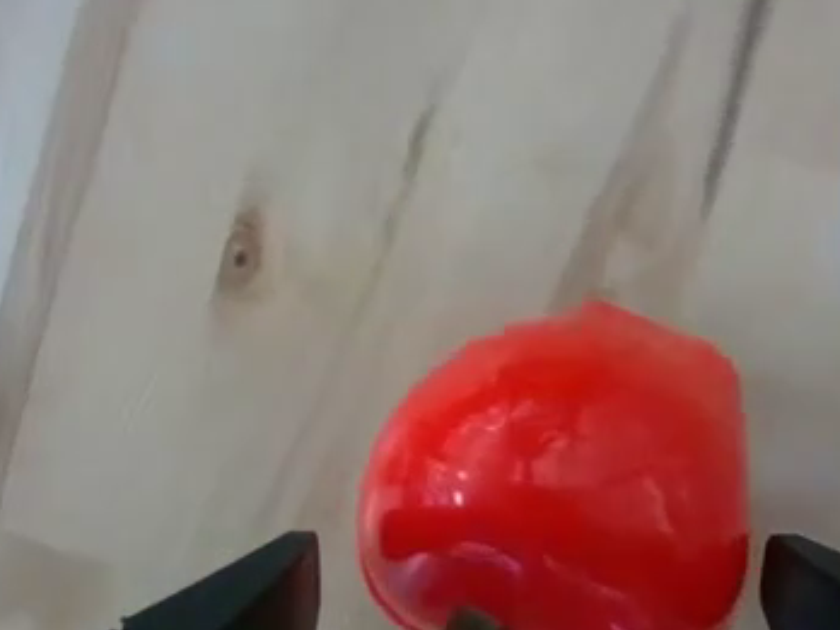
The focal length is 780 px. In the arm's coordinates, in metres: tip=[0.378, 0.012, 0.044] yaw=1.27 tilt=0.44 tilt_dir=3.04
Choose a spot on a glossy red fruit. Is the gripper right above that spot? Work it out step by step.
Glossy red fruit: pixel (553, 496)
Going straight down, the gripper lands at: (544, 567)
Offset right in the picture ≈ 0.002 m
Offset up in the picture ≈ 0.010 m
Picture right, in the arm's axes = (cos(yaw), sin(yaw)) = (cos(1.27), sin(1.27)) = (0.296, 0.955)
Picture up, in the arm's axes = (-sin(yaw), cos(yaw)) = (-0.955, 0.296)
Move = offset right · picture right + offset up · picture up = 0.002 · (0.296, 0.955) + 0.010 · (-0.955, 0.296) = (-0.009, 0.005) m
New position = tip + move = (0.378, 0.012) + (-0.009, 0.005) = (0.369, 0.017) m
Length of the move = √((-0.009)² + 0.005²) = 0.010 m
Lined up (within 0.02 m)? 0.010 < 0.02, so yes
